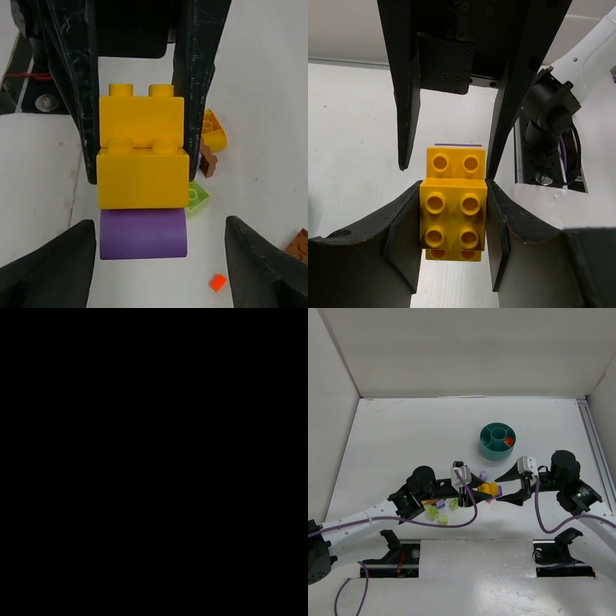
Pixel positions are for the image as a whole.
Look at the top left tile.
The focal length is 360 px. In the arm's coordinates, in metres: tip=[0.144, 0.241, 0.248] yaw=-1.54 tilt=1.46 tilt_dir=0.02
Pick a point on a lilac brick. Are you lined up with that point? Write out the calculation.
Lilac brick: pixel (142, 234)
Going straight down, the gripper lands at: (160, 226)
Error right in the image ≈ -0.007 m
Error up in the image ≈ -0.012 m
Image right, in the arm's axes = (cos(yaw), sin(yaw)) = (cos(-1.54), sin(-1.54)) = (0.031, -1.000)
Image up, in the arm's axes = (-sin(yaw), cos(yaw)) = (1.000, 0.031)
Move = error right · image right + error up · image up = -0.007 · (0.031, -1.000) + (-0.012) · (1.000, 0.031) = (-0.012, 0.007) m
Goal = tip + move = (0.144, 0.241) + (-0.012, 0.007) = (0.132, 0.248) m
Length of the move = √((-0.012)² + 0.007²) = 0.014 m
Lined up (within 0.02 m)? 0.014 < 0.02, so yes
